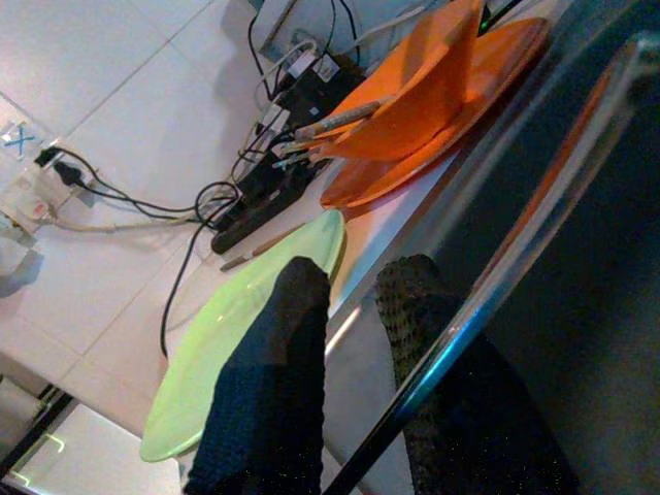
How much further from the lens than the spot at 415,299 is the spot at 539,112? (in metres) My estimate is 0.199 m.
Along the viewing direction, how far away is the spot at 442,159? (in metres) I'd say 0.314 m.
Quick one: depth of the spot at 24,212? (in metres) The camera is 0.720 m from the spot at 24,212.
Checking: how far is the spot at 260,81 from the spot at 163,407? (in metres) Looks like 0.680 m.
Camera-to-spot at 210,321 range? (in metres) The camera is 0.449 m from the spot at 210,321.
